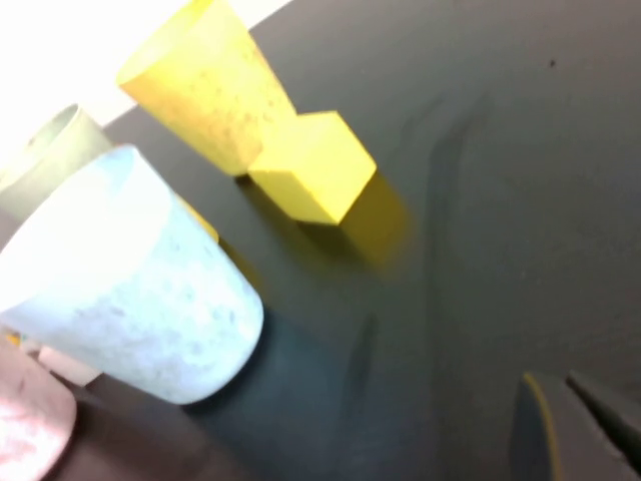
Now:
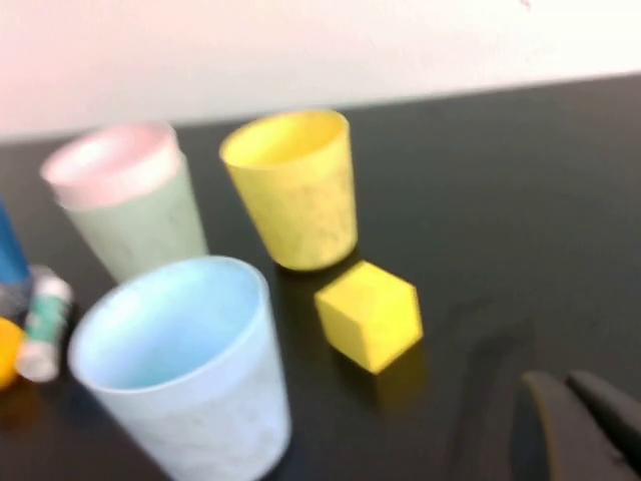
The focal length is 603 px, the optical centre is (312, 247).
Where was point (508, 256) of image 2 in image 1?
[448, 52]
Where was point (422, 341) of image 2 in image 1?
[377, 171]
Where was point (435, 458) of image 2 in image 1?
[413, 267]
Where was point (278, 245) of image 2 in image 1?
[215, 151]
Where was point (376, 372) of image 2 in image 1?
[337, 221]
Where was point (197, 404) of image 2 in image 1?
[103, 291]
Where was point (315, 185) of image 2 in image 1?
[214, 65]
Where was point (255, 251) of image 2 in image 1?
[207, 176]
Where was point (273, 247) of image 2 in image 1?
[213, 156]
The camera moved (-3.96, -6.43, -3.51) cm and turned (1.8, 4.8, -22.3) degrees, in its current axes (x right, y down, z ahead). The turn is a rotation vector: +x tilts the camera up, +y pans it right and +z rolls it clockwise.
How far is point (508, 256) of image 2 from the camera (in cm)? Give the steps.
Same point in image 1: (448, 52)
Lens distortion: small
Without the rotation = (448, 52) rotated by (-1.8, -4.8, 22.3) degrees = (454, 130)
Parallax in y = 130 - 256 = -126 px
Pixels from centre = 130 - 247 = -117 px
Depth = (focal length * move down - pixels from centre * move ahead) / parallax = (603 * (-6.43) - (-117) * (-3.51)) / (-126) = (-3877.29 - 410.67) / (-126) = -4287.96 / (-126) = 34.0 cm
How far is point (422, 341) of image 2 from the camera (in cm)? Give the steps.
Same point in image 1: (377, 171)
Lens distortion: small
Without the rotation = (377, 171) rotated by (-1.8, -4.8, 22.3) degrees = (347, 211)
Parallax in y = 211 - 341 = -130 px
Pixels from centre = 211 - 247 = -36 px
Depth = (focal length * move down - pixels from centre * move ahead) / parallax = (603 * (-6.43) - (-36) * (-3.51)) / (-130) = (-3877.29 - 126.36) / (-130) = -4003.65 / (-130) = 30.8 cm
